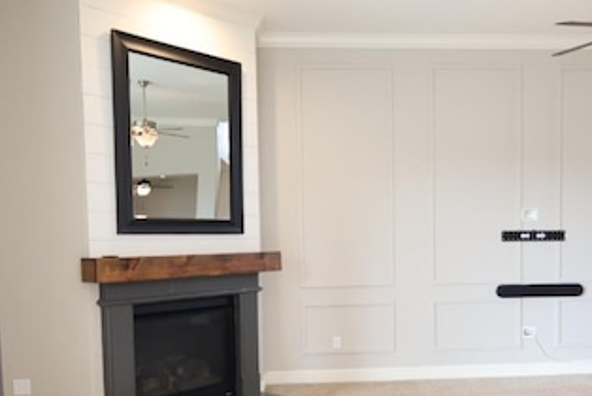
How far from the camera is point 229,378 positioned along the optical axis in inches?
178

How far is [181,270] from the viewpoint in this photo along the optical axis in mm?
4020

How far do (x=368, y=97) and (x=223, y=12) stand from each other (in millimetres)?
1375

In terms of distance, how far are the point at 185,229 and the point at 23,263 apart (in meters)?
1.00

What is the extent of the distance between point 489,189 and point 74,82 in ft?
10.9

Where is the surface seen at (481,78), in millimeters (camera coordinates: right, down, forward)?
(1619, -1022, 5254)

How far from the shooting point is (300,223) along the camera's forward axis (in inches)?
203

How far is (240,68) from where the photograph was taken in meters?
4.68

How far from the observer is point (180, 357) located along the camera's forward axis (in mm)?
4289

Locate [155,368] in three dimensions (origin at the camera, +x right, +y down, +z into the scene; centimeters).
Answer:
(-95, 118, 414)

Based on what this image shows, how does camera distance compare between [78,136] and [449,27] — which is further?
[449,27]

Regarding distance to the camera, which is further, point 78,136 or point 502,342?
point 502,342

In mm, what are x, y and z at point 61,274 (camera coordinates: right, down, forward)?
(-1416, 483, 3824)

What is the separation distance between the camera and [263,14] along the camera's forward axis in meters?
4.79

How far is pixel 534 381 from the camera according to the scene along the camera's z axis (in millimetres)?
4793

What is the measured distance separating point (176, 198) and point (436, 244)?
2260 millimetres

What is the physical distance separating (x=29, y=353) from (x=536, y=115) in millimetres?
4321

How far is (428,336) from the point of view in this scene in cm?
509

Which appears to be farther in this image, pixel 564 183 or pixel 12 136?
pixel 564 183

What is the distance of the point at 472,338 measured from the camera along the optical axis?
5.07 meters

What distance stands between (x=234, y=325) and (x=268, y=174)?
1.35 m
